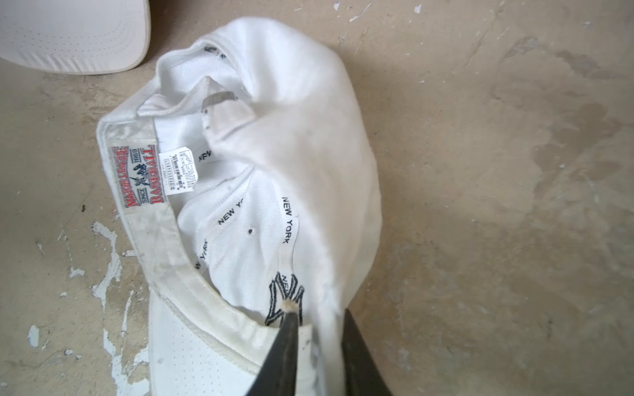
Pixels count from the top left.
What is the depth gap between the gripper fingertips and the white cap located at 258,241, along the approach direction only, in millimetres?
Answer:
67 mm from the fingertips.
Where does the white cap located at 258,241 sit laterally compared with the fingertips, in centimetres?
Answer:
My estimate is 4 cm to the left.
